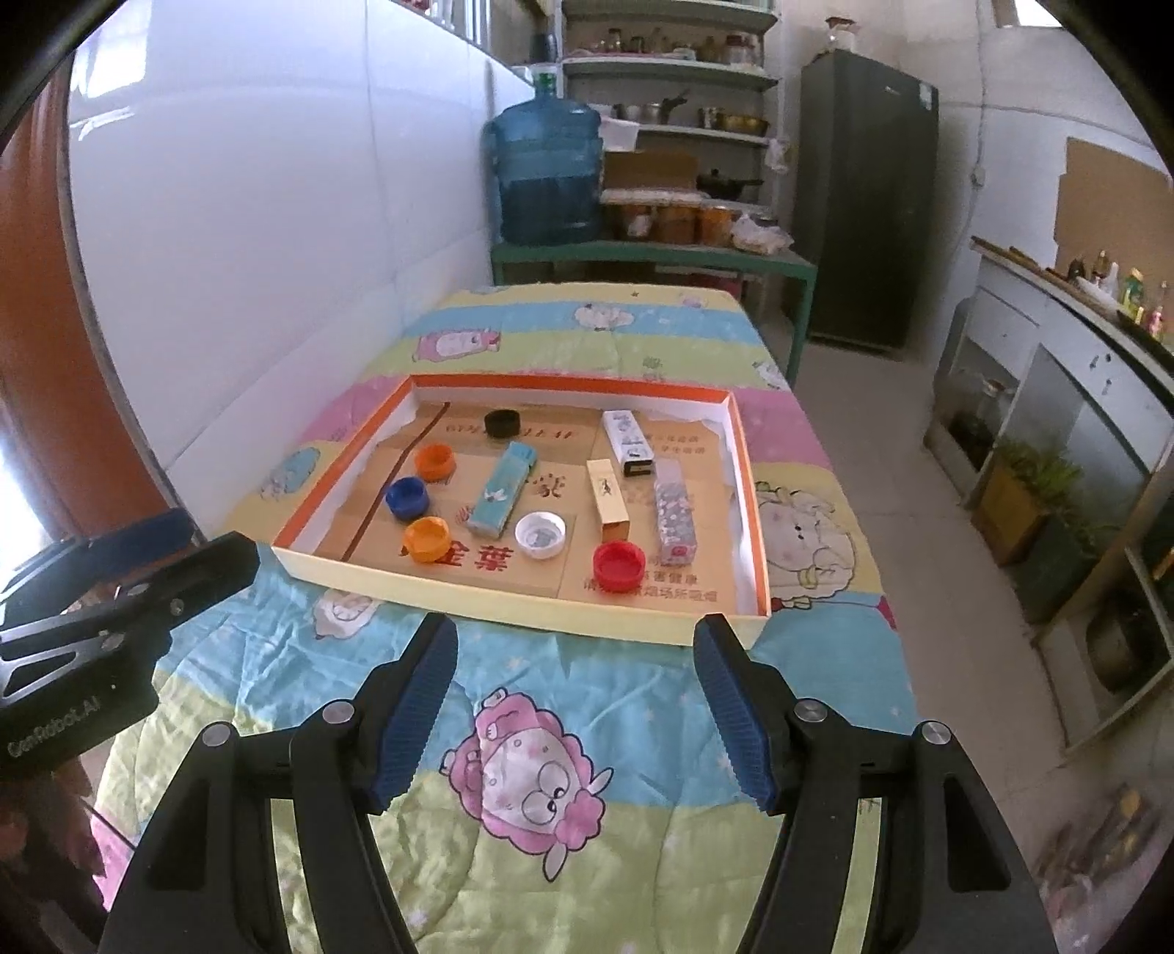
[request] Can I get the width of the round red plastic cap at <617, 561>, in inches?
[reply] 1.2 inches
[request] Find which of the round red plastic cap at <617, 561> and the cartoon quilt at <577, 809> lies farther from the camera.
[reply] The round red plastic cap
